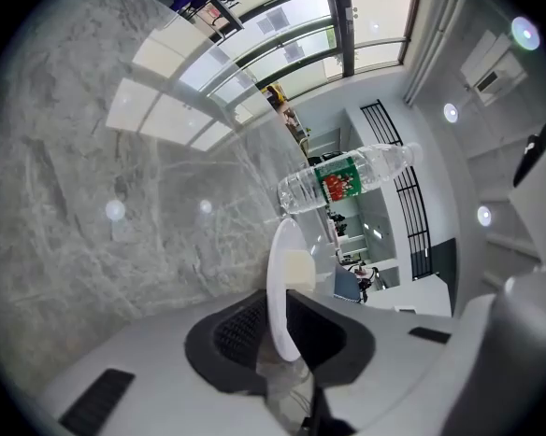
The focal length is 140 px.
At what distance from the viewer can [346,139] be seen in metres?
4.679

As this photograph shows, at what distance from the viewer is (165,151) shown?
8.0 centimetres

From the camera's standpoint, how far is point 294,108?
339.4 centimetres

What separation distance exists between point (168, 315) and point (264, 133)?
12.72 inches

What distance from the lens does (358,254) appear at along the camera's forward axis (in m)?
5.322

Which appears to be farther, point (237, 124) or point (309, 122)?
point (309, 122)

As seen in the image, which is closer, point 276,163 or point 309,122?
point 276,163

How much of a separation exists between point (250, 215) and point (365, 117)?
552.1cm

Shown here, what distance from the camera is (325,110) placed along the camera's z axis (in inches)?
142.99

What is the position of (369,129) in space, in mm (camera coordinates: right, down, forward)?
(3019, -2811, 3498)

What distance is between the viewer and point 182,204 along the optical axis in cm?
8.4

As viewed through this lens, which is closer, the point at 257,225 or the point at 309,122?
the point at 257,225

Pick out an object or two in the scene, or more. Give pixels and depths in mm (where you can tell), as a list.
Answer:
- food [299, 269]
- bottle [344, 180]: 184 mm
- plate [277, 298]

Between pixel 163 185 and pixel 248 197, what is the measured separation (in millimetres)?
90

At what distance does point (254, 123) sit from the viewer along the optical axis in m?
0.246

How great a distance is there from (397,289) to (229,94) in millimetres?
5742

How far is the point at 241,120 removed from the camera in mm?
198

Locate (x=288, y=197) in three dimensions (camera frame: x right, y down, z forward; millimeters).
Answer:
(24, -33, 222)
